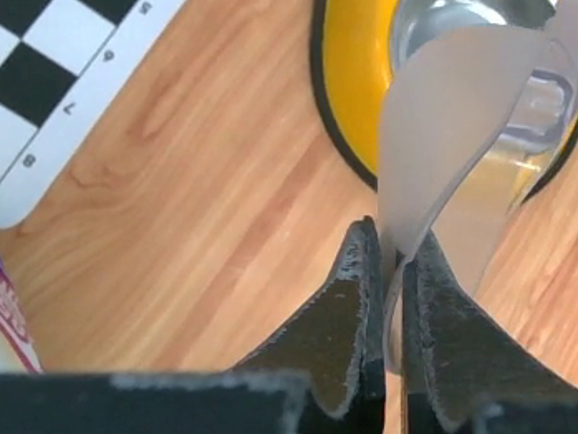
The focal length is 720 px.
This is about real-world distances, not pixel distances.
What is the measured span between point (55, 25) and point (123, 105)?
0.192 feet

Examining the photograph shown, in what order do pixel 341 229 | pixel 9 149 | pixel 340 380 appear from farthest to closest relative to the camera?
pixel 341 229
pixel 9 149
pixel 340 380

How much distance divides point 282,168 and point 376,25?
0.11 metres

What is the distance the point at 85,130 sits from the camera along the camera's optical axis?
434 millimetres

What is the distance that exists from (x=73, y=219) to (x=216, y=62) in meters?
0.12

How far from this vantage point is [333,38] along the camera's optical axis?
1.499 ft

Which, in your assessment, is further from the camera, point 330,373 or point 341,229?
point 341,229

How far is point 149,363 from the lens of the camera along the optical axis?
0.45m

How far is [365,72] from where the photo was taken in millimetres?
440

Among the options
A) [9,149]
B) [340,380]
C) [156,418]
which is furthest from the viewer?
[9,149]

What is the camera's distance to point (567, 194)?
516 mm

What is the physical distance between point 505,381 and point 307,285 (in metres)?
0.40

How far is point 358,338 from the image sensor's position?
89mm

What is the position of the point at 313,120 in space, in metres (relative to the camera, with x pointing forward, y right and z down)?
(0.468, 0.017, -0.064)

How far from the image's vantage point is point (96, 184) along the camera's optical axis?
17.23 inches

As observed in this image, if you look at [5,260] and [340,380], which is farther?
[5,260]

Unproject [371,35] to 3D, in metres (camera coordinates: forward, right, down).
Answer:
(0.436, 0.051, -0.113)

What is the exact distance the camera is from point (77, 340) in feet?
1.43

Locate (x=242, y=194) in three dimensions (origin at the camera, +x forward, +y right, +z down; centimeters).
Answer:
(45.8, -2.7, -1.5)

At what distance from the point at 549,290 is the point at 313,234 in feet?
0.61

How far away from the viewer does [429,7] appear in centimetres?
46.1

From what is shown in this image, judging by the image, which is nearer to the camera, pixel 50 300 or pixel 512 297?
pixel 50 300

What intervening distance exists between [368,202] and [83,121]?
0.18 m
